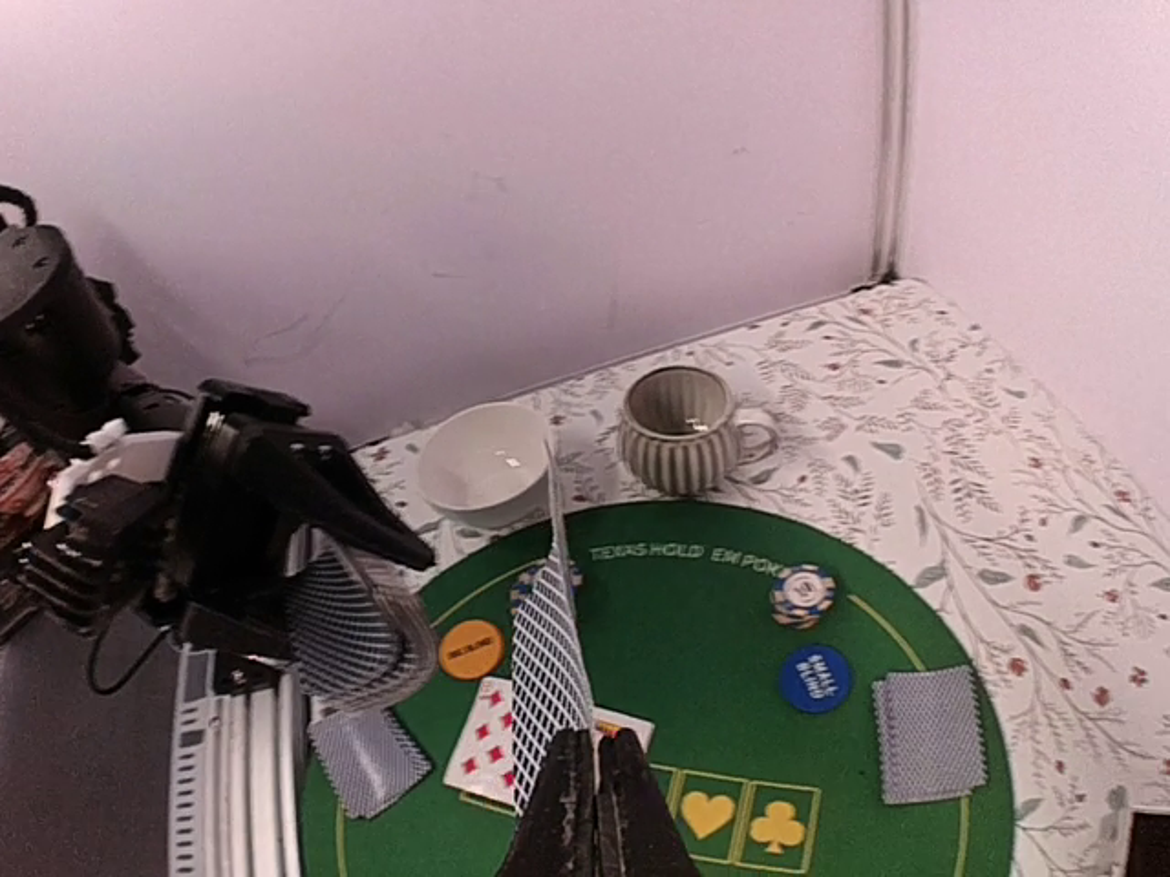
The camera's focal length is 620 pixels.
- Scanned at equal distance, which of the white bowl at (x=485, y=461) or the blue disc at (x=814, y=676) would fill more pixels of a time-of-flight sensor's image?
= the white bowl
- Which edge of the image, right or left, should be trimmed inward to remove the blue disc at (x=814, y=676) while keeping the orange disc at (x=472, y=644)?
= right
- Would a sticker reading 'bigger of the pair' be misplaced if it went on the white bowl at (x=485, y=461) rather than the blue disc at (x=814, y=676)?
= no
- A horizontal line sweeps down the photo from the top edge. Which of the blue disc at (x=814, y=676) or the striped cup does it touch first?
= the striped cup
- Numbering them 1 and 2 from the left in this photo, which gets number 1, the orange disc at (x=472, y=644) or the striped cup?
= the orange disc
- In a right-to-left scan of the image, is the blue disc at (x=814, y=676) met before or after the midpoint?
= before
